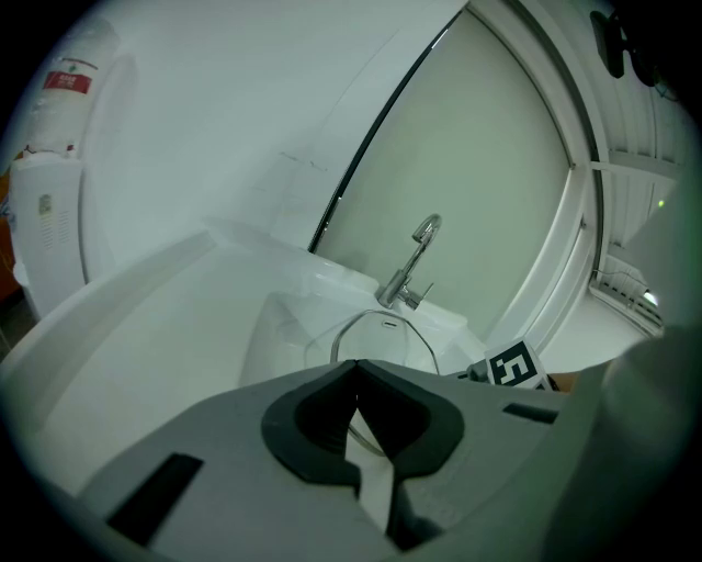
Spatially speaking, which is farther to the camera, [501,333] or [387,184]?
[501,333]

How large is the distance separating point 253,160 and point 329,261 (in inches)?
12.21

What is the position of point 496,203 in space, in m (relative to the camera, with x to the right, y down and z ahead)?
(0.735, -0.388, 0.650)

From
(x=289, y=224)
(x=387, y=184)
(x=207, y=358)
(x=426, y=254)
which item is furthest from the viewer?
(x=426, y=254)

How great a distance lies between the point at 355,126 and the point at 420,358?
694mm

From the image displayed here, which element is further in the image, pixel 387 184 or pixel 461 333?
pixel 461 333

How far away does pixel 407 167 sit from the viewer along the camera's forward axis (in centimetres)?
51.1

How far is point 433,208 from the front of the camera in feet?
1.944

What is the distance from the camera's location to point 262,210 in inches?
13.70

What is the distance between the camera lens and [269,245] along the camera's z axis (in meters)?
0.369

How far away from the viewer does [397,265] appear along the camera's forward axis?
0.654 m

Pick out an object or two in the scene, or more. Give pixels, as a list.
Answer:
- glass lid (384, 330)

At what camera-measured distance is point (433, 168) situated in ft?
1.734

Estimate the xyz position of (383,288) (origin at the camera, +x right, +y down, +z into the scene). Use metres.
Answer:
(0.089, 0.026, 0.476)

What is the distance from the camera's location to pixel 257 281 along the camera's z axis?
295mm

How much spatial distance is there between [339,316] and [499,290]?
1.180 m

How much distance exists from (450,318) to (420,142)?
0.714m

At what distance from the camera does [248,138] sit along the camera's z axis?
0.903ft
